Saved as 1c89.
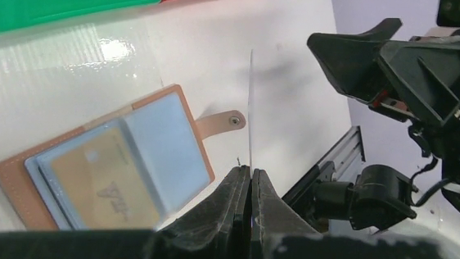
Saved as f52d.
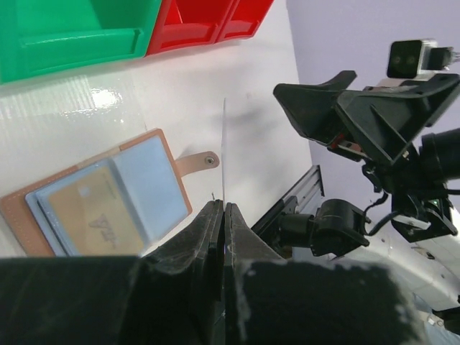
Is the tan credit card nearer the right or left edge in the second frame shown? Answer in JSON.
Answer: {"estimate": "left"}
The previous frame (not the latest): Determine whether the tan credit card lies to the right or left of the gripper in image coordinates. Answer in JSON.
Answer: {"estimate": "left"}
